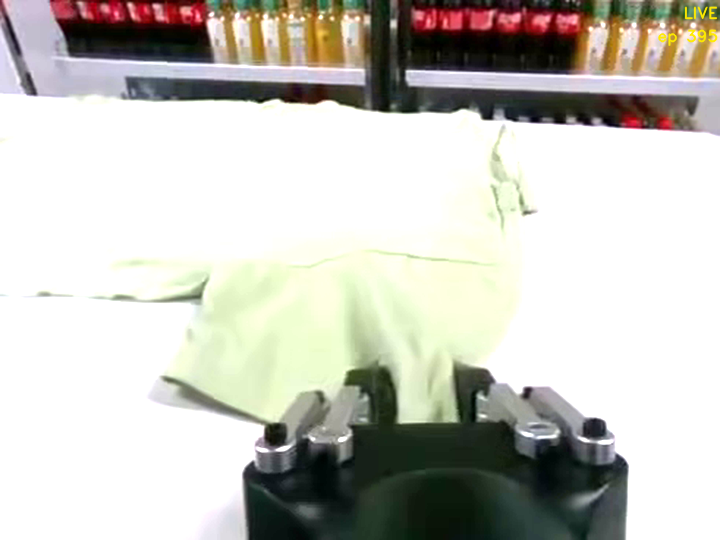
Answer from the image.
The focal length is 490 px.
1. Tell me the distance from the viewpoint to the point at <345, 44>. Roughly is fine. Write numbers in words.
one thousand two hundred seventy-six millimetres
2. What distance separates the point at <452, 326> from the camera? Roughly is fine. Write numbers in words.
two hundred eighty millimetres
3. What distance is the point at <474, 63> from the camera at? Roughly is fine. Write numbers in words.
one thousand two hundred thirty-seven millimetres
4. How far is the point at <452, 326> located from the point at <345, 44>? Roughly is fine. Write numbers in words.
one thousand one hundred seventy-five millimetres
